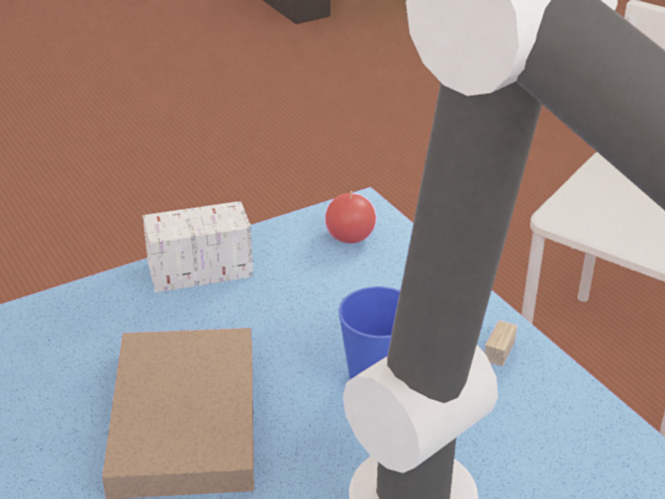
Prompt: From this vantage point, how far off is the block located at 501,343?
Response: 1.25m

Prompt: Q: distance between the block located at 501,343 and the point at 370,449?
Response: 0.32m

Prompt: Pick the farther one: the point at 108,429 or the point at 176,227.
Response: the point at 176,227

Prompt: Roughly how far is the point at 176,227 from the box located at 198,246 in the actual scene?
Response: 0.04m

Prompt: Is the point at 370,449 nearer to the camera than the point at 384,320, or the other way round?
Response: the point at 370,449

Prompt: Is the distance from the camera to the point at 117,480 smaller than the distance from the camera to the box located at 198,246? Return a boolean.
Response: true

